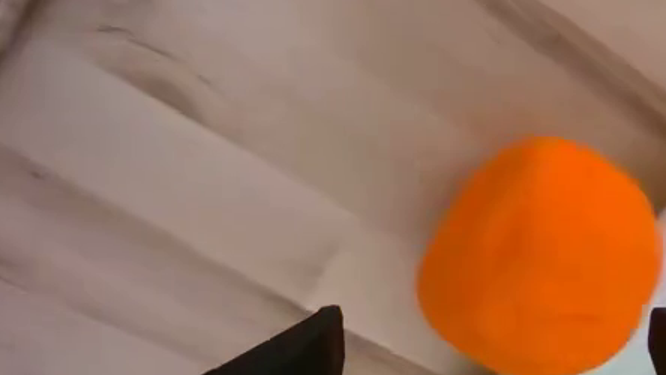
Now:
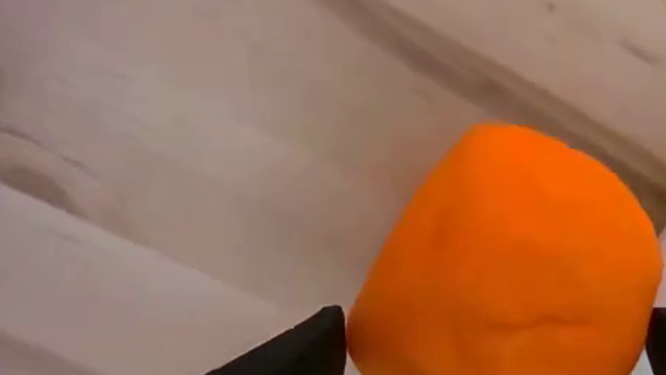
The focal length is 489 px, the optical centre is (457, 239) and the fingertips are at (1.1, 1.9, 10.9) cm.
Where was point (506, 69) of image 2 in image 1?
[570, 23]
